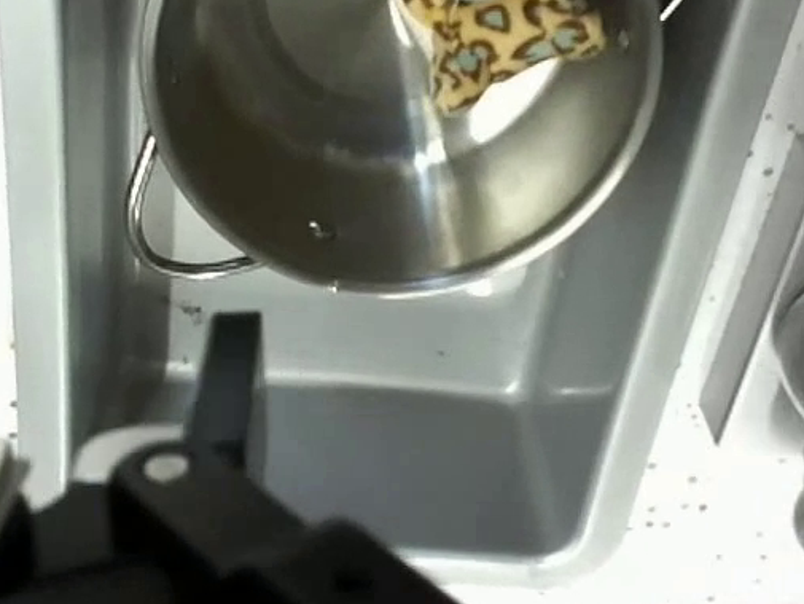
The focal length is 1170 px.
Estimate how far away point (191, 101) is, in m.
0.29
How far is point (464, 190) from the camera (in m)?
0.31
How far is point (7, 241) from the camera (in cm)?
28.8
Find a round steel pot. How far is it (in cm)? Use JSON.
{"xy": [384, 196], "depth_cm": 31.3}
